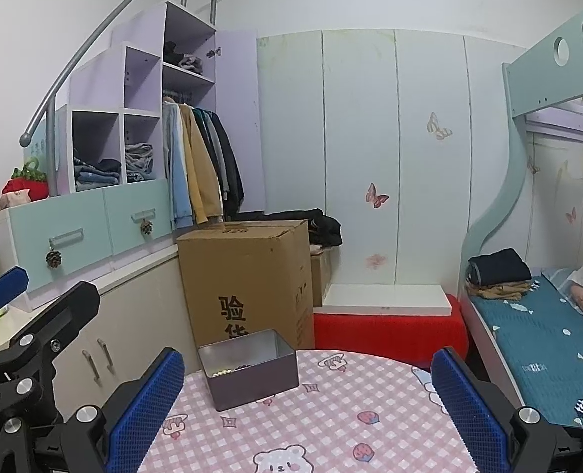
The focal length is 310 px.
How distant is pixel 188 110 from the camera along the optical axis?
4.240 ft

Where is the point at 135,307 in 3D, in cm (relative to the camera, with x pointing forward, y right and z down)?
(93.9, -53.2, 23.0)

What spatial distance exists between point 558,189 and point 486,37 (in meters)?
0.968

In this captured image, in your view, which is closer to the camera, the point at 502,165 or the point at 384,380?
the point at 384,380

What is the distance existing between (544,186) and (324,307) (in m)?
1.423

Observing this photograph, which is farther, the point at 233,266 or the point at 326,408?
the point at 233,266

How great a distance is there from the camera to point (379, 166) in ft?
5.144

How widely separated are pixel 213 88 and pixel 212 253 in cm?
106.7

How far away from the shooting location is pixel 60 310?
0.103 m

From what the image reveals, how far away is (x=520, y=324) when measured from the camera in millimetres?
989

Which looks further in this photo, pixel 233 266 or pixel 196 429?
pixel 233 266

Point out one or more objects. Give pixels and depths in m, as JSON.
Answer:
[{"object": "grey metal tin", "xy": [249, 370], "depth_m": 0.418}, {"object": "pink checked cloth", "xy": [308, 454], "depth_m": 0.317}, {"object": "red step", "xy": [388, 334], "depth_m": 1.352}]

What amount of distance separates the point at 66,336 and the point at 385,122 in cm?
165.6

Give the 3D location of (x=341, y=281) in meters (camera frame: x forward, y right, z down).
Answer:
(1.750, 0.285, 0.259)

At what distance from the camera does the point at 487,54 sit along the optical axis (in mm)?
1250

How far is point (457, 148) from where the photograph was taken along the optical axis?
4.682 feet

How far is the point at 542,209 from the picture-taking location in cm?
132.9

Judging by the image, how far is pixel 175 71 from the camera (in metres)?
1.270
